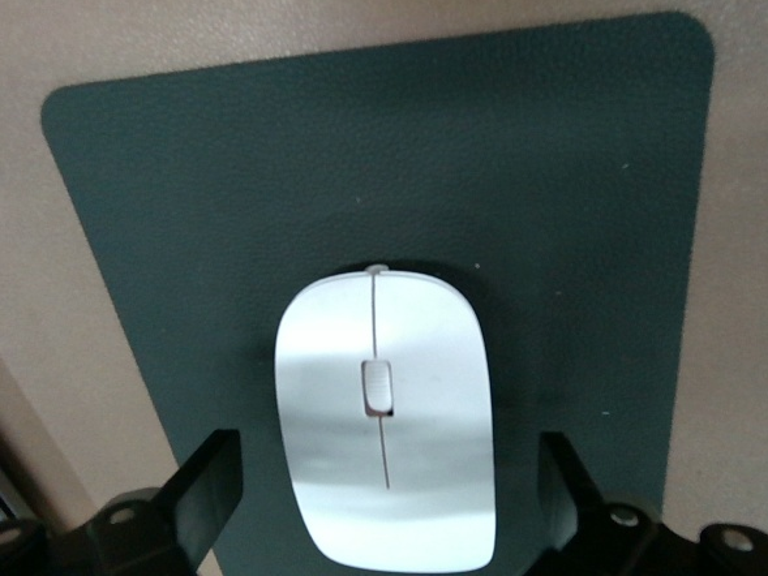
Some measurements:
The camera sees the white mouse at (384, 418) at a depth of 13.1cm.
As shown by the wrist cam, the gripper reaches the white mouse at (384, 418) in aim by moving up.
